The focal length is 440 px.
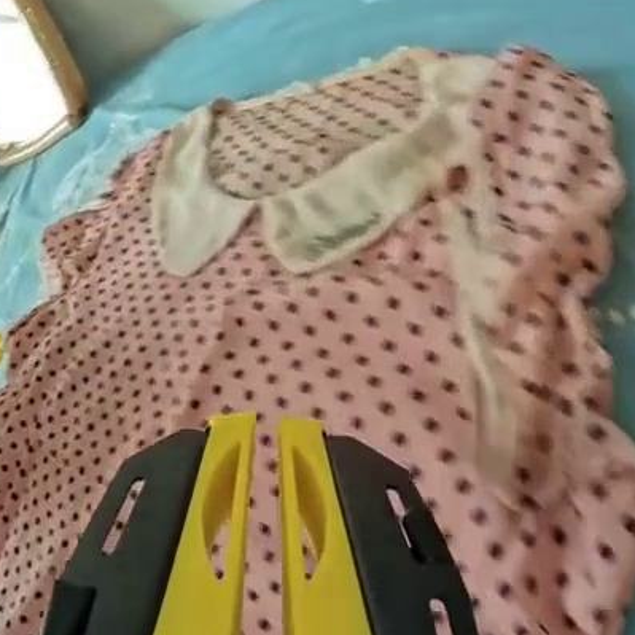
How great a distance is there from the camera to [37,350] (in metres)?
0.393

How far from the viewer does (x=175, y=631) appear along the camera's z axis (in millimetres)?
55

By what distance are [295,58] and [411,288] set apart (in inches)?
13.46

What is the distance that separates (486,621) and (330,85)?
0.413m

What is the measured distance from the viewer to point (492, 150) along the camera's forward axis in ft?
0.870

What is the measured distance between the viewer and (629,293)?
0.200 m

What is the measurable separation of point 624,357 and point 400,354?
11.2 cm

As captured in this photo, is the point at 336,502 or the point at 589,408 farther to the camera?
the point at 589,408

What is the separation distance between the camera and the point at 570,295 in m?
0.204

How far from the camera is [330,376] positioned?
245 mm

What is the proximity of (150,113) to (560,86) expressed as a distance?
49.5 centimetres

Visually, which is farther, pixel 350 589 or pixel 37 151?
pixel 37 151

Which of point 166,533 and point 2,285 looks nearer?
point 166,533

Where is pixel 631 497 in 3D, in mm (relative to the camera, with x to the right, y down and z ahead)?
(130, 63, 147)

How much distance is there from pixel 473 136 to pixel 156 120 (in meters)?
0.421

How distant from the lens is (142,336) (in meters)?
0.336

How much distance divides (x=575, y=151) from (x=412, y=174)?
0.331ft

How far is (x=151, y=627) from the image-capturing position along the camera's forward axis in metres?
0.055

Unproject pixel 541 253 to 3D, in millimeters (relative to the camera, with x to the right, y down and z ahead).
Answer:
(114, -37, 218)

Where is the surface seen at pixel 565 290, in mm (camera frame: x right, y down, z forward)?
(122, -19, 207)

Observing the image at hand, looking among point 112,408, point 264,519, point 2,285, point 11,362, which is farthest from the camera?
point 2,285

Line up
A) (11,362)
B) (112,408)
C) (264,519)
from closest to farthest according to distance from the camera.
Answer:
(264,519) < (112,408) < (11,362)

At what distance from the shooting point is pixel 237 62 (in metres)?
0.512
